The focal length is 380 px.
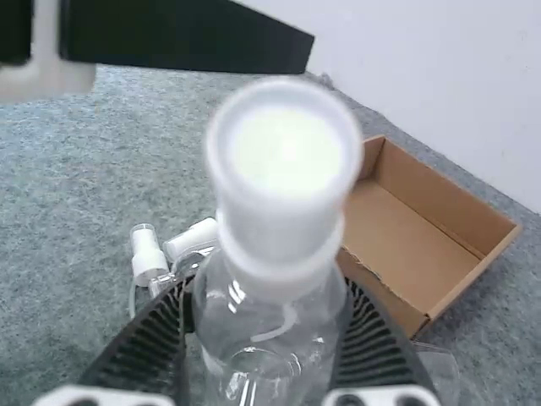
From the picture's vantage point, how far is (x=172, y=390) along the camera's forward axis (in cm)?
8.0

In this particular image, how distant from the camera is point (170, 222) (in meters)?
0.316

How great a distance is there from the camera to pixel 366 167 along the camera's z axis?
0.401 m

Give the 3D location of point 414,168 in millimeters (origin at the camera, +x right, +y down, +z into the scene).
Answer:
(133, -34, 374)

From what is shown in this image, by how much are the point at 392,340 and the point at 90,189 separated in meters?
0.304

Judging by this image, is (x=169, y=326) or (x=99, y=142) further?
(x=99, y=142)

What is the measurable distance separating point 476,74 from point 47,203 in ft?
1.510

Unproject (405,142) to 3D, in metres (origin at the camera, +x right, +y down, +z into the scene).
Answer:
(0.168, -0.081, 0.507)

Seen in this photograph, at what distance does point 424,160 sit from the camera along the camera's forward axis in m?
0.482

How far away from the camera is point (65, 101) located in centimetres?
41.9

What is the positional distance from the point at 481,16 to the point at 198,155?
0.344 meters

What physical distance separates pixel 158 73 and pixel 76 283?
0.346 metres

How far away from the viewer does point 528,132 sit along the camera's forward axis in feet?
1.385

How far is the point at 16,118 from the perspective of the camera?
0.381 m

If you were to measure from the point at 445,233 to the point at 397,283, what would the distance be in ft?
0.311

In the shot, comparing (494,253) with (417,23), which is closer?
(494,253)

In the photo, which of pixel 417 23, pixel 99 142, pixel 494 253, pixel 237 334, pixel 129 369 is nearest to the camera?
pixel 129 369

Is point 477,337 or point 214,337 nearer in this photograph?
point 214,337

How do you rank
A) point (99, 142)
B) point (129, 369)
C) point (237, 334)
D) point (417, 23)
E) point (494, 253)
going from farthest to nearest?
point (417, 23) > point (99, 142) > point (494, 253) > point (237, 334) > point (129, 369)

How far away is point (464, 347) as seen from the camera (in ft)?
0.922

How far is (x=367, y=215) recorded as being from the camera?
371 mm

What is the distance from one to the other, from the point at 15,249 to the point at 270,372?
24.3 cm

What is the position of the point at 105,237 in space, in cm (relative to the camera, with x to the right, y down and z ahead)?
(-13.2, 2.6, 29.1)
